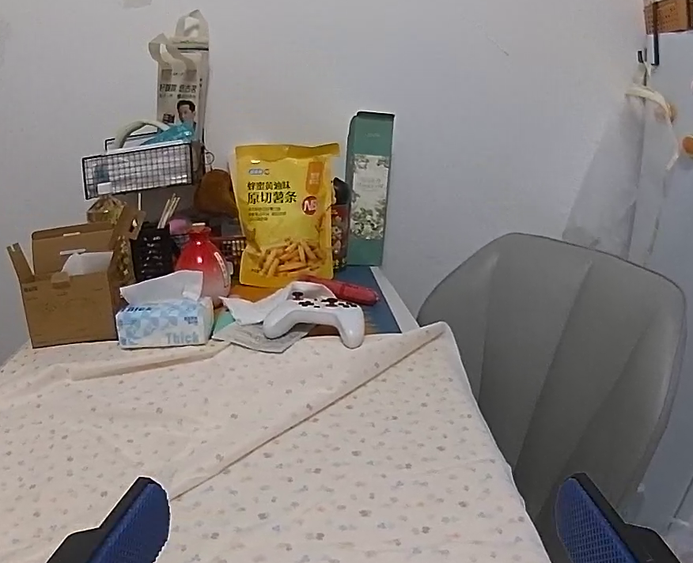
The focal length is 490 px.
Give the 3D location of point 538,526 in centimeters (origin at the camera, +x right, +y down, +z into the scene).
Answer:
(31.6, 39.3, 68.0)

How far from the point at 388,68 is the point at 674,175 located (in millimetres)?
764

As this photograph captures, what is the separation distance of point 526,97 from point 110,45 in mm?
1032

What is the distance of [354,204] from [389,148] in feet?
0.49

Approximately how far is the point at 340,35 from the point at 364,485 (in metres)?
0.99

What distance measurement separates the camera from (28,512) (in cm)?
34.8

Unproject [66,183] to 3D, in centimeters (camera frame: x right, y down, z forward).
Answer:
(-69.7, -26.7, 106.5)

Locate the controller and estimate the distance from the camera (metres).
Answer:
(316, 315), 0.730 metres

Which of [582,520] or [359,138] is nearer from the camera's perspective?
[582,520]

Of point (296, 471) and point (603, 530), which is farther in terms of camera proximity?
point (296, 471)

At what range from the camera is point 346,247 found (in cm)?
110.3

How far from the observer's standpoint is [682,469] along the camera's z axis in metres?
0.96

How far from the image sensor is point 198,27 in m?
0.98

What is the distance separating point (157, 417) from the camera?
510 millimetres

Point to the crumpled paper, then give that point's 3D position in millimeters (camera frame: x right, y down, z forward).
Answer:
(254, 309), at (-151, 44, 788)

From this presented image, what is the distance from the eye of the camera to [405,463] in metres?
0.46

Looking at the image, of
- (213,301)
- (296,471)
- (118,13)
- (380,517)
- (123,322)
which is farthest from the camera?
(118,13)

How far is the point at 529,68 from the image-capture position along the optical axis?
1101mm

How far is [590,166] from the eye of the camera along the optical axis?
118.3 cm
